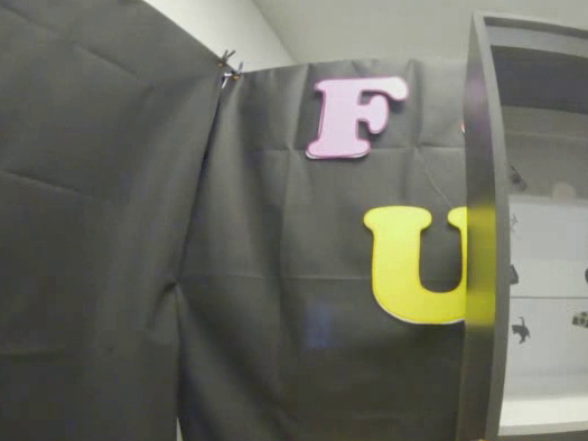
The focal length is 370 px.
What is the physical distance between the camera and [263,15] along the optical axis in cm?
235.9

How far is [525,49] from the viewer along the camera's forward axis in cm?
43.0

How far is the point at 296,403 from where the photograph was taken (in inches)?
33.34

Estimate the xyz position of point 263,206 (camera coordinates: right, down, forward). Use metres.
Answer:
(-0.090, -0.047, 1.047)

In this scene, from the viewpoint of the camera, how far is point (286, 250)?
97.8cm

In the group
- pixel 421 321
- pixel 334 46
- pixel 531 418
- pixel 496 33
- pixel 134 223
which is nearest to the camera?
pixel 531 418

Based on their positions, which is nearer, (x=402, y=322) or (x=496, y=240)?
(x=496, y=240)

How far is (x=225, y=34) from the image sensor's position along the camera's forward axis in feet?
6.294

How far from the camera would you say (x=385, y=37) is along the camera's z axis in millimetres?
2419

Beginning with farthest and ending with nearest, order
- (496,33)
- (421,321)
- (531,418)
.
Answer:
(421,321) > (496,33) > (531,418)

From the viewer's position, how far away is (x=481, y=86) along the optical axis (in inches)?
17.34

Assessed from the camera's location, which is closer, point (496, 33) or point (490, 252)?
point (490, 252)

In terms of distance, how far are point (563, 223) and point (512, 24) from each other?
462mm

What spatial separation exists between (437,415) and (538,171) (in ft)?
2.319

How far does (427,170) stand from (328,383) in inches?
27.92

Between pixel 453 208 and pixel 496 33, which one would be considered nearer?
pixel 496 33

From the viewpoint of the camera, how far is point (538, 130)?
657 mm

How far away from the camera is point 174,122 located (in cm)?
106.9

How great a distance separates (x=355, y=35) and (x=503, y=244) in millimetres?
2741

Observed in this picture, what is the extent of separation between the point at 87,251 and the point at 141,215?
0.696 feet

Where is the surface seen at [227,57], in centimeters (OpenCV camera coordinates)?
(-31.6, -77.5, 135.8)

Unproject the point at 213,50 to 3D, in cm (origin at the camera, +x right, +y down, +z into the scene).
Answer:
(-36.7, -77.9, 128.9)

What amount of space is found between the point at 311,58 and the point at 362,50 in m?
0.467
